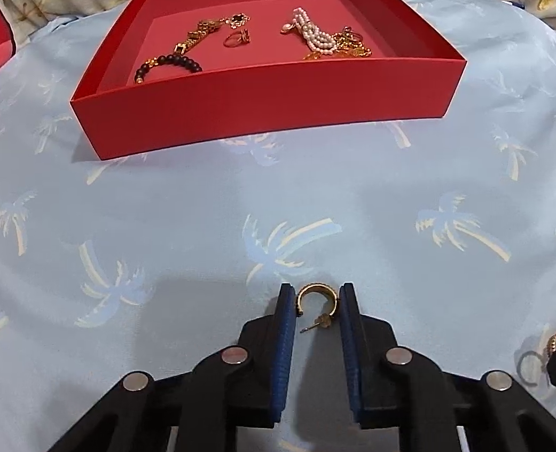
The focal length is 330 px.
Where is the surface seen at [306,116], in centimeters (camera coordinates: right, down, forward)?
(1.6, -6.5, 18.7)

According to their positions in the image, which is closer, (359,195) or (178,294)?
(178,294)

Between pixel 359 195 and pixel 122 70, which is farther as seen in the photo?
pixel 122 70

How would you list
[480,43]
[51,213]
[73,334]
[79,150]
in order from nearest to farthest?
1. [73,334]
2. [51,213]
3. [79,150]
4. [480,43]

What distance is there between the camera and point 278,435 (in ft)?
0.326

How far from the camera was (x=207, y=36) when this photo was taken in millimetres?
270

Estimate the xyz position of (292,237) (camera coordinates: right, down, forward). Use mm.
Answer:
(7, 5, 149)

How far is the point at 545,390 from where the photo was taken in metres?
0.093

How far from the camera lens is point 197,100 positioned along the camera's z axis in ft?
0.540

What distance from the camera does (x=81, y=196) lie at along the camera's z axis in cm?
16.9

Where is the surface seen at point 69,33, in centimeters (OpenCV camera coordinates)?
(-28.1, -23.9, 30.9)

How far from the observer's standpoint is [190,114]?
0.171m

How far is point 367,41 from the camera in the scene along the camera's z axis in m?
0.257

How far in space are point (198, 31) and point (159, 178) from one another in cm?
17.6

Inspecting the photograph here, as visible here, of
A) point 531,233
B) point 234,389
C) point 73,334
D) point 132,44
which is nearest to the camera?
point 234,389

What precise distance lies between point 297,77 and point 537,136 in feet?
0.636

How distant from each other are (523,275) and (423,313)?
6.2 cm

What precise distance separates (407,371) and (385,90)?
0.528 ft

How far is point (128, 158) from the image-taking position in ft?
0.608

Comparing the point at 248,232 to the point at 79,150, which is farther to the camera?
the point at 79,150

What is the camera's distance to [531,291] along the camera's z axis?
122mm

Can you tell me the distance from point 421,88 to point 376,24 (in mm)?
141

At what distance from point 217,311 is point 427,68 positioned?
17.4 centimetres
